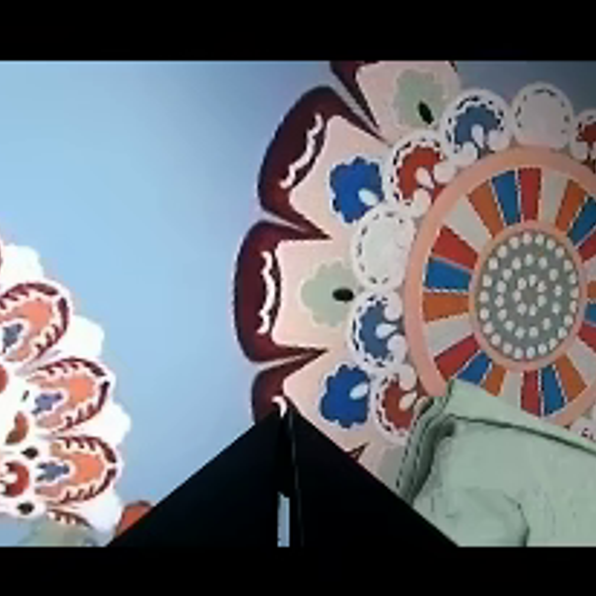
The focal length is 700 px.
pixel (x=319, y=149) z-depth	18 in
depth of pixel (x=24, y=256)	15 in
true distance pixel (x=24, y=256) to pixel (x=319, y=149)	8 in
